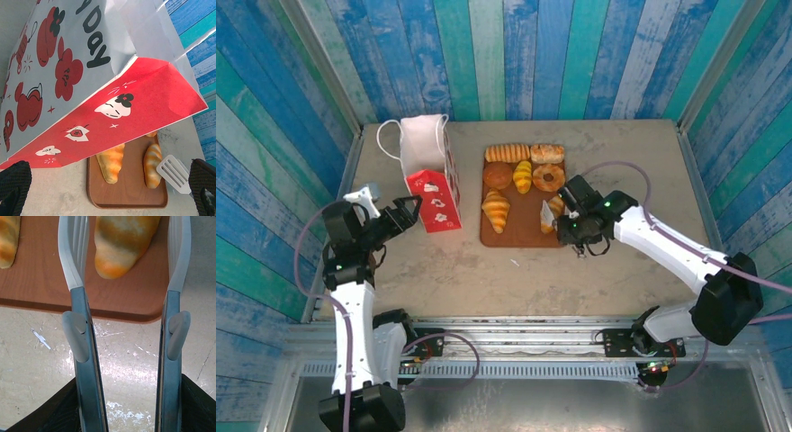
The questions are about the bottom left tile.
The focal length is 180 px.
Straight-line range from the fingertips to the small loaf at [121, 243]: 12.5 centimeters.
